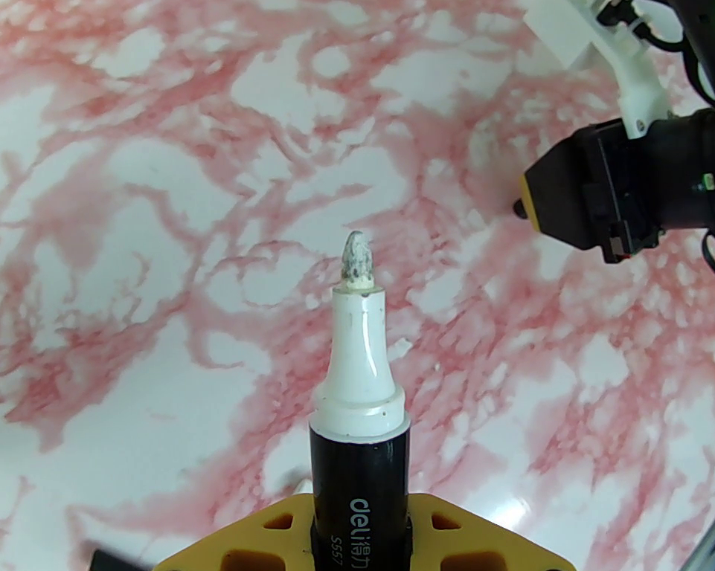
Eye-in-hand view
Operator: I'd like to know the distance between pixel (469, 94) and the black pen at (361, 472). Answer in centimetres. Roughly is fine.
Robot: 34 cm
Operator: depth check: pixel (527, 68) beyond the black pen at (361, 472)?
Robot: yes
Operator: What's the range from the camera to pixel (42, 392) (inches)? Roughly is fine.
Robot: 8 in
